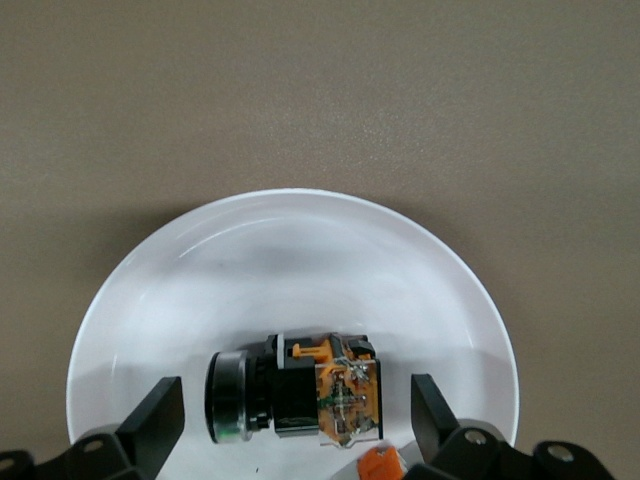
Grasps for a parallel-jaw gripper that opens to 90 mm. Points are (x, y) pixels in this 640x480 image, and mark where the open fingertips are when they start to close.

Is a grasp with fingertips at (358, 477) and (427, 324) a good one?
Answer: No

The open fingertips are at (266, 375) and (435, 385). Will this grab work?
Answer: No

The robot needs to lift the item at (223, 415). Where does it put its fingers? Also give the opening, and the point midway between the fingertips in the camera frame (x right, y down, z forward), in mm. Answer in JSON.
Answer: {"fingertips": [[295, 445], [299, 313]], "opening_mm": 61, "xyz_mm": [-11, 60, 165]}

